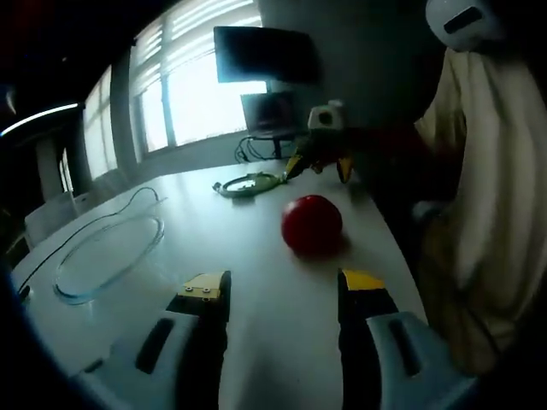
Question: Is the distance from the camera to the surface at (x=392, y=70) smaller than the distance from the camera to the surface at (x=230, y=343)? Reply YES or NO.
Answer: NO

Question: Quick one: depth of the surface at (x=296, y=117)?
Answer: 102.3 centimeters

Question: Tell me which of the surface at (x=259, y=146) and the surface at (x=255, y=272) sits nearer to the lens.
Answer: the surface at (x=255, y=272)

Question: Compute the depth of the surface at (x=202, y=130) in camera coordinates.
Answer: 144.8 centimeters

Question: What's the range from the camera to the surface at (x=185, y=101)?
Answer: 136.6 centimeters

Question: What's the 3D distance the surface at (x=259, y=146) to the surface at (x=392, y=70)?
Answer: 111.6 centimeters

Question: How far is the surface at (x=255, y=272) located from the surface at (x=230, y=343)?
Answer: 8.4 centimeters

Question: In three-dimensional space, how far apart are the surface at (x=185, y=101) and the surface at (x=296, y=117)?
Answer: 111.1 centimeters

